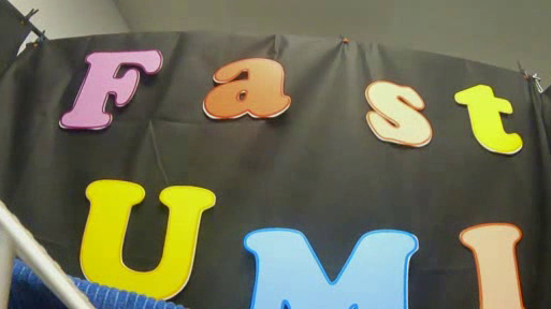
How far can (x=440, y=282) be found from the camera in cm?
56.7

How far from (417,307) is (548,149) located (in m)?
0.627

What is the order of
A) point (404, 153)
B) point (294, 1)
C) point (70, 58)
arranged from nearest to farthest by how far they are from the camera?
1. point (404, 153)
2. point (70, 58)
3. point (294, 1)

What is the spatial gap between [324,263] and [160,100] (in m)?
0.609

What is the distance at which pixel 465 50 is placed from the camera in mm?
2321

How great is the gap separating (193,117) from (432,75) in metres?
0.685

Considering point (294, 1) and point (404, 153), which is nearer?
point (404, 153)

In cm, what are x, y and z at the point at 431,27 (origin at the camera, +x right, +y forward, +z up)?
(114.8, 221.0, 109.0)

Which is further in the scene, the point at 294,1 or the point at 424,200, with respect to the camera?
the point at 294,1

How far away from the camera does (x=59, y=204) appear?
2.292ft

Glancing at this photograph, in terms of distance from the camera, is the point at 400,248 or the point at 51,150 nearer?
the point at 400,248

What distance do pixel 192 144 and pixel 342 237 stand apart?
0.410 m

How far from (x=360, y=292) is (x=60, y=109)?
0.922 meters

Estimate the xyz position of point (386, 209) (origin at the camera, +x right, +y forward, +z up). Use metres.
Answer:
(0.227, 0.669, -0.124)

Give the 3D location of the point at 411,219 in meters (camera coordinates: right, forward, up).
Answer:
(0.280, 0.653, -0.145)

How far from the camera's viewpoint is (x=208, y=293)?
58.2cm

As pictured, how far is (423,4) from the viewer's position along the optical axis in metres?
2.035

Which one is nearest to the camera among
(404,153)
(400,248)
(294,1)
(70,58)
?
(400,248)

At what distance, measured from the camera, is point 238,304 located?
567 mm

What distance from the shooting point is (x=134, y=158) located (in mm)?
765

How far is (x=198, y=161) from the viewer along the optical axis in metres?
0.759

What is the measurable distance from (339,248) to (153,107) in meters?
0.596

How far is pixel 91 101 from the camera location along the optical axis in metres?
0.845
